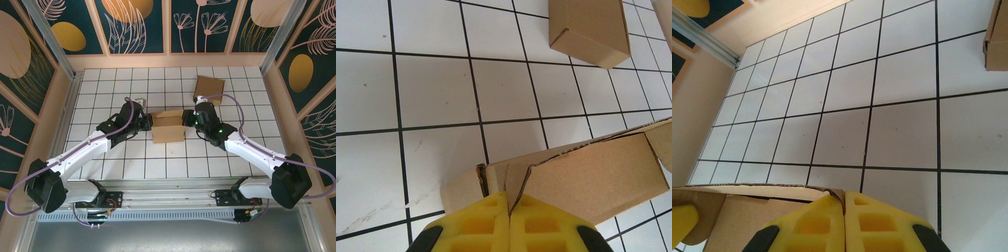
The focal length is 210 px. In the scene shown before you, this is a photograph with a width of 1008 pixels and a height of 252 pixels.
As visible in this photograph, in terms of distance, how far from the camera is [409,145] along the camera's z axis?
24.4cm

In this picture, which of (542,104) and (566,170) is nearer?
(566,170)

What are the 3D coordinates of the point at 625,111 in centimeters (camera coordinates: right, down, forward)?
(24.7, -2.9, 42.8)

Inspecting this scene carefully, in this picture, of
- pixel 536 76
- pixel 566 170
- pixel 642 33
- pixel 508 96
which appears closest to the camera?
pixel 566 170

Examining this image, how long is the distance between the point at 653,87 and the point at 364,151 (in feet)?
1.923

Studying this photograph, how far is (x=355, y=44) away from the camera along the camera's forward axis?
0.249m

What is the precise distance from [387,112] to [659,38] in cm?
69.5

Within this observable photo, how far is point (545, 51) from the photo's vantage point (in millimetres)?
378

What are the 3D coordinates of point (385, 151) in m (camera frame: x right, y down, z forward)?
(-0.131, 0.028, 0.232)

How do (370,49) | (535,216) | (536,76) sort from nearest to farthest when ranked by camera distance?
(535,216) → (370,49) → (536,76)

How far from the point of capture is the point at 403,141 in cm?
24.2

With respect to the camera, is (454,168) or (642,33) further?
(642,33)

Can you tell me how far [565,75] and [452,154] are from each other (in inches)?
9.78

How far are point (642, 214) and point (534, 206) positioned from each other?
1.282 feet

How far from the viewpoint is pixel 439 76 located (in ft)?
0.926

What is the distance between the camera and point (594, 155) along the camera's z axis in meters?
0.135

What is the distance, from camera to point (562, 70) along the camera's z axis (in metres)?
0.384

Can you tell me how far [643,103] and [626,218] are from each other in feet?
0.836

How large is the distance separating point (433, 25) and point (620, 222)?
41.9cm

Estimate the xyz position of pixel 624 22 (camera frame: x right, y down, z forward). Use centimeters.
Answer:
(24.2, -20.9, 42.1)

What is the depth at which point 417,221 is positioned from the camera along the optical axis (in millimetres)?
226

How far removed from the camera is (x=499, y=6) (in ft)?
1.191
